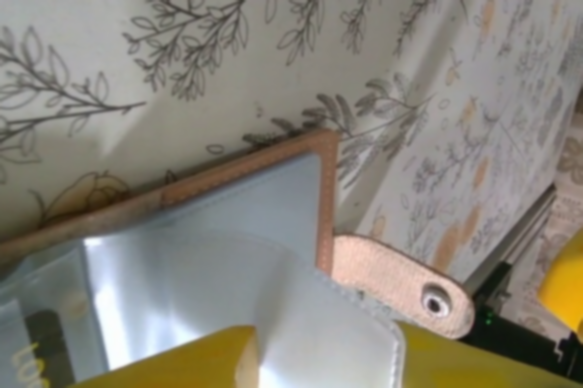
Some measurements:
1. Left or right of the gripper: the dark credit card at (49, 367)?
Left
